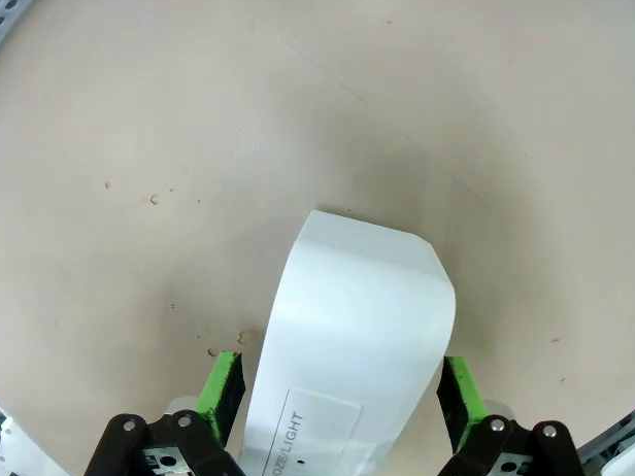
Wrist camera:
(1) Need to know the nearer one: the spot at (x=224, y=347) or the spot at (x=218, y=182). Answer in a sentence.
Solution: Comparing the spot at (x=224, y=347) and the spot at (x=218, y=182), the smaller distance from the camera belongs to the spot at (x=218, y=182).
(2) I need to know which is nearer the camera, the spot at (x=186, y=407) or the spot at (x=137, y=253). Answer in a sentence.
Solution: Measured from the camera, the closer of the spot at (x=186, y=407) and the spot at (x=137, y=253) is the spot at (x=186, y=407).
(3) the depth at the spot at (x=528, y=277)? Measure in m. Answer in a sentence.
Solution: The spot at (x=528, y=277) lies at roughly 0.16 m from the camera.
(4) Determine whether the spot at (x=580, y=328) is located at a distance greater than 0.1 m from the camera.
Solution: Yes
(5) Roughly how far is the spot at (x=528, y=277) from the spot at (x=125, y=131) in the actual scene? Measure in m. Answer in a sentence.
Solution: The spot at (x=528, y=277) and the spot at (x=125, y=131) are 0.19 m apart.
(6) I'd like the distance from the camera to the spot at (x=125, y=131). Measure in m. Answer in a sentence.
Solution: The spot at (x=125, y=131) lies at roughly 0.14 m from the camera.
